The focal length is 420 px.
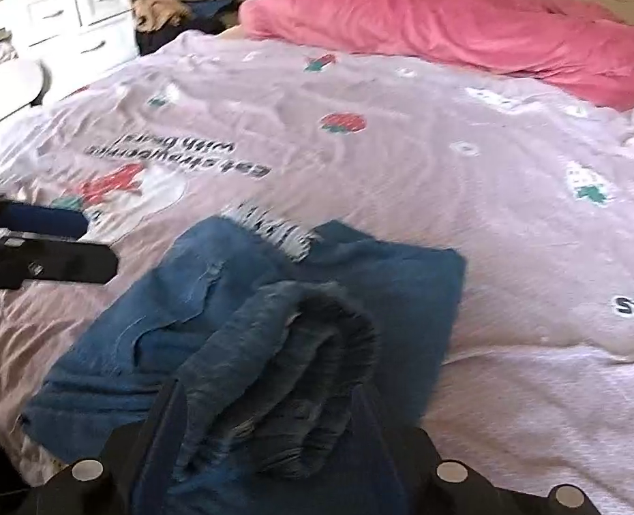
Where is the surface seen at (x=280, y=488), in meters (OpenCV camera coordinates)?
(-0.014, 0.104, 0.167)

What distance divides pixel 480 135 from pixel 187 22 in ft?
5.818

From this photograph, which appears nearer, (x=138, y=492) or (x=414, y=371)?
(x=138, y=492)

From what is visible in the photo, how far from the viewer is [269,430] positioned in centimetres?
17.0

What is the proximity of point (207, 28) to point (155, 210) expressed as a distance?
1793 millimetres

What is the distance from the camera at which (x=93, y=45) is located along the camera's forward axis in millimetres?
1316

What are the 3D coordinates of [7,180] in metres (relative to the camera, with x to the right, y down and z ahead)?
(-0.406, -0.112, 0.439)

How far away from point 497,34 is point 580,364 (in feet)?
2.368

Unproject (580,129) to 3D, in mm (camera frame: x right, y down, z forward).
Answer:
(372, -183, 482)

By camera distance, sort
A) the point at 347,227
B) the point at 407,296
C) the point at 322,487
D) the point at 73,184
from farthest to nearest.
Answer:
the point at 73,184 → the point at 347,227 → the point at 407,296 → the point at 322,487

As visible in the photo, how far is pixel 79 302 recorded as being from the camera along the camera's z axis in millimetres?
276

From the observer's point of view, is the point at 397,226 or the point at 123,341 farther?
the point at 397,226

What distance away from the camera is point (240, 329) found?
0.183 meters

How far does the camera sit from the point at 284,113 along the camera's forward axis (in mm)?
516

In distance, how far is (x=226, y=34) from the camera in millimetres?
1104

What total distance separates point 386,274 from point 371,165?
0.617ft

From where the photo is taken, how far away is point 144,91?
0.632 m

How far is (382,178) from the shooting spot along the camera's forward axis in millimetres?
391

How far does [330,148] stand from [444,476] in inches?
15.80

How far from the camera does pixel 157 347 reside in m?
0.191

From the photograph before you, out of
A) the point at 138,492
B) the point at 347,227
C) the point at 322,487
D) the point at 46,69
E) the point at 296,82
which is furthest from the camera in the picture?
the point at 46,69

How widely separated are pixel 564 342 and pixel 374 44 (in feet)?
2.451

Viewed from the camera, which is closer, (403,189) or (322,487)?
(322,487)
